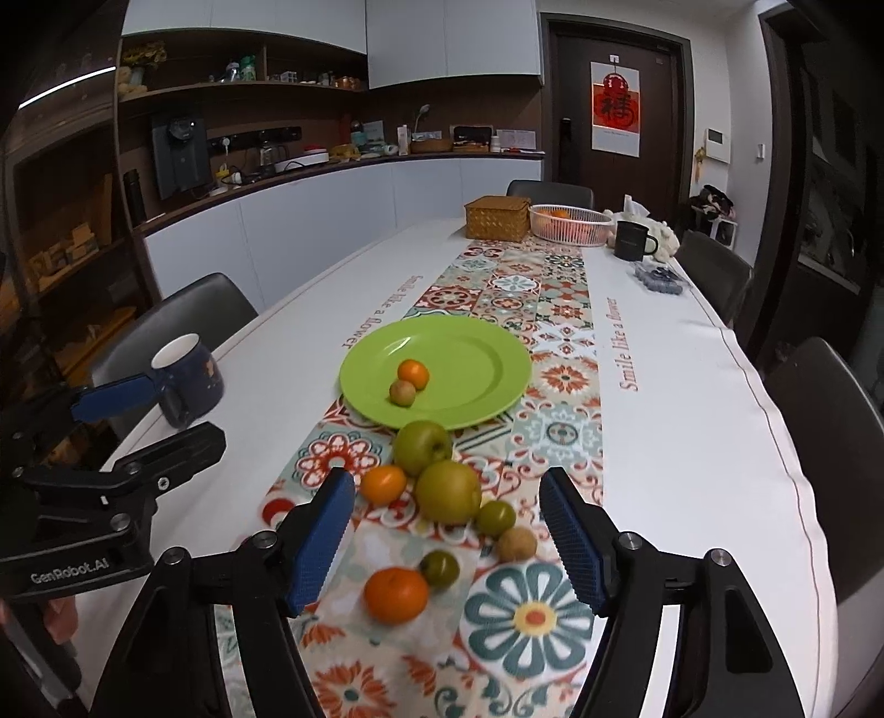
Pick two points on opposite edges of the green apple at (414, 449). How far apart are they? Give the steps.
Actual span: about 5.4 cm
Endpoints: (391, 462), (448, 431)
Span in pixels = sqrt((448 - 391)^2 + (462 - 431)^2) = 65 px
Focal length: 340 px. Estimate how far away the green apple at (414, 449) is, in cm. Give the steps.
Depth = focal length * actual span / span in pixels = 340 * 5.4 / 65 = 28.2 cm
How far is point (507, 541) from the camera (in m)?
0.219
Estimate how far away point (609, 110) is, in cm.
152.5
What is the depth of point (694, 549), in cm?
20.7
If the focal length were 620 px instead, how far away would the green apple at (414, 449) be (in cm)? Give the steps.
Depth = focal length * actual span / span in pixels = 620 * 5.4 / 65 = 51.5 cm
